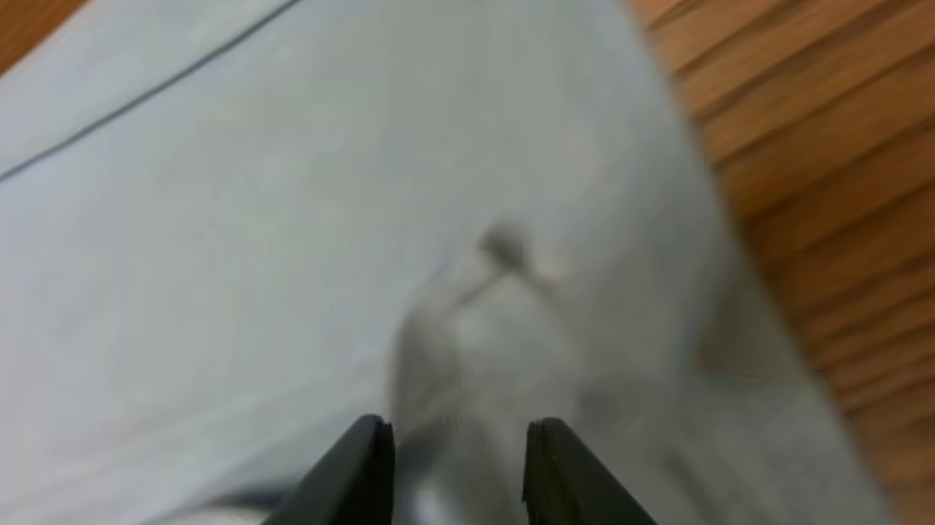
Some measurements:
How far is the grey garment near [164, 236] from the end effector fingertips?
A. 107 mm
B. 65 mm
A
